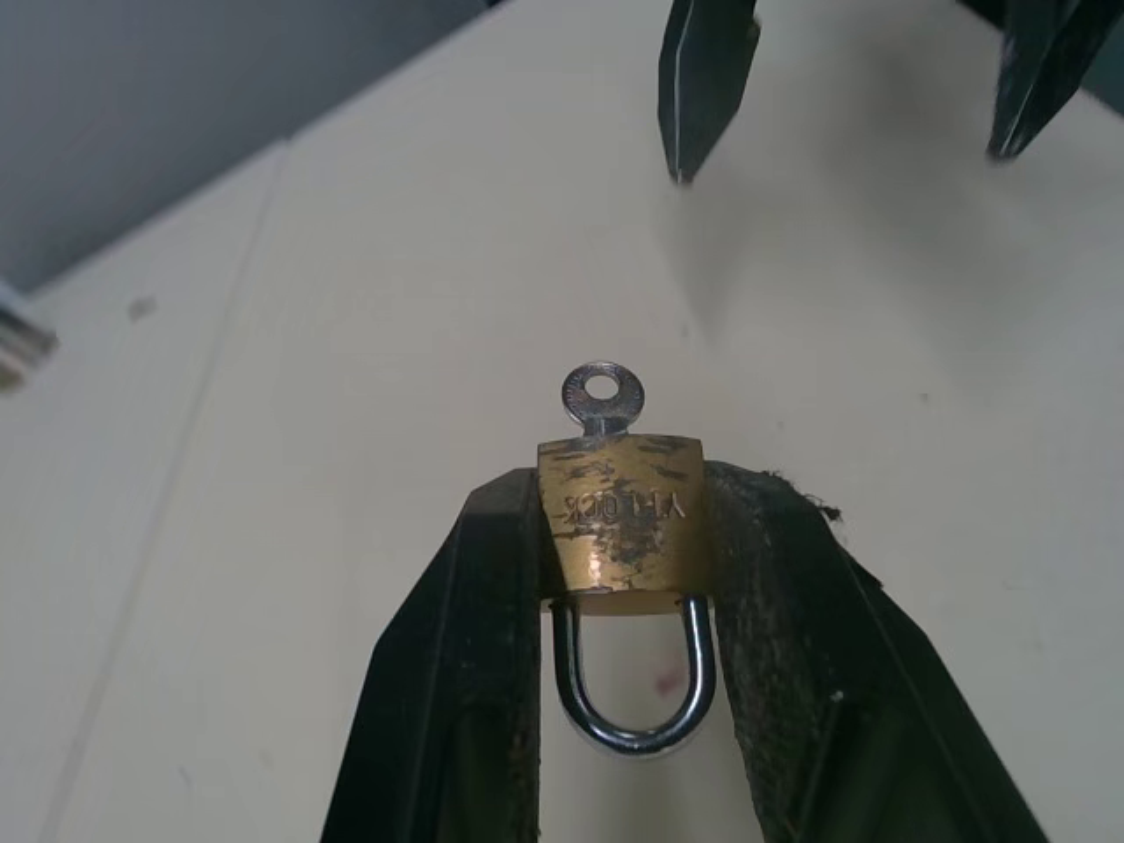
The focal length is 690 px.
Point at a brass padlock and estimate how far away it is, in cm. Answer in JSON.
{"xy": [622, 496], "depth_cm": 8.9}
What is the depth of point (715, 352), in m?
0.219
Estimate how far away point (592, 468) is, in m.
0.091
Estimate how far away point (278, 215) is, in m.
0.480
